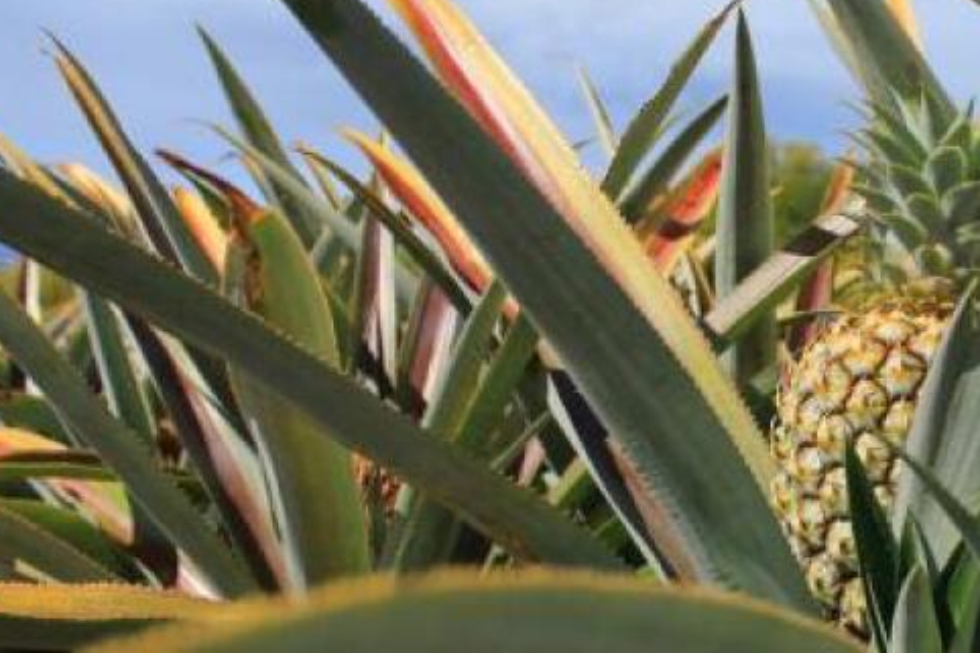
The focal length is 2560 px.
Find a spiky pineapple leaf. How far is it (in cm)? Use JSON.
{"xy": [747, 208], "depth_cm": 168.3}
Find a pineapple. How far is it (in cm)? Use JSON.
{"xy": [889, 322], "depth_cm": 136.9}
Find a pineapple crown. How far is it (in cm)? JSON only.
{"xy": [938, 188], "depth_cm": 137.9}
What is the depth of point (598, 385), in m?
1.118
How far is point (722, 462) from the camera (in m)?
1.142
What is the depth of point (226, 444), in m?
1.632
